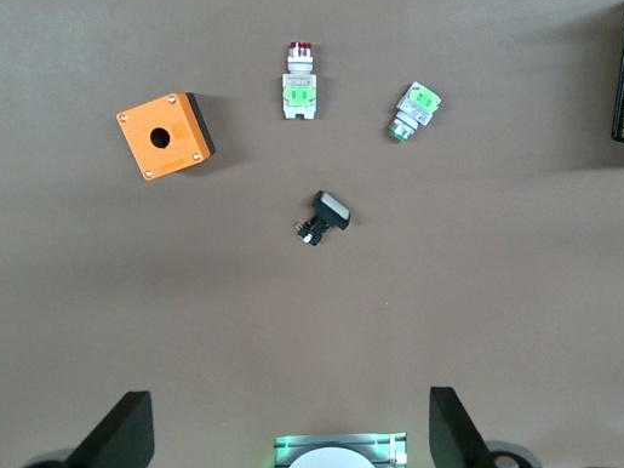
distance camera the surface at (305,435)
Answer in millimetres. 700 mm.
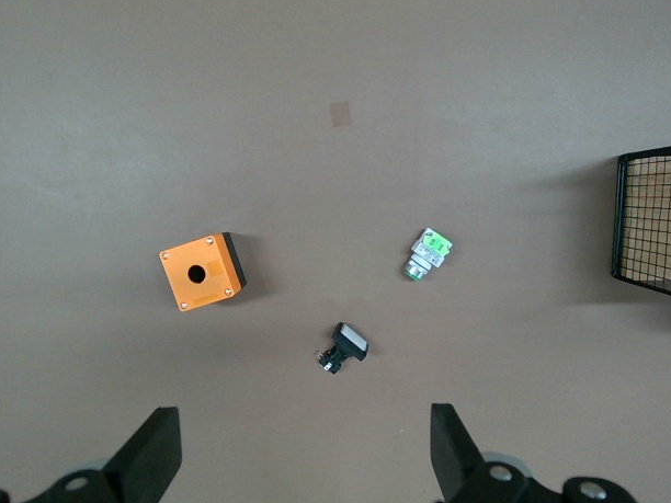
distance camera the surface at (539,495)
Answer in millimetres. 102 mm.
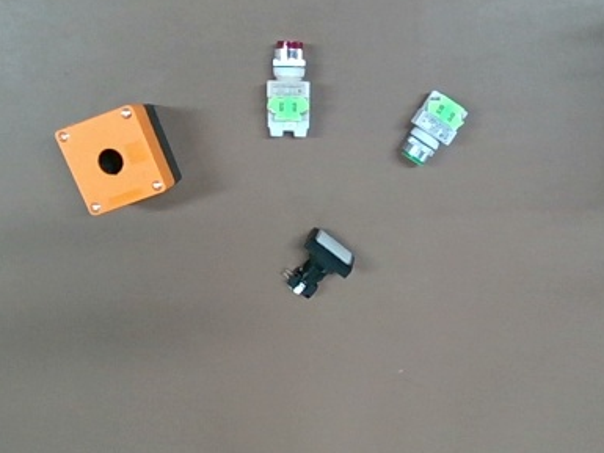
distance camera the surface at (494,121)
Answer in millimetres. 565 mm.
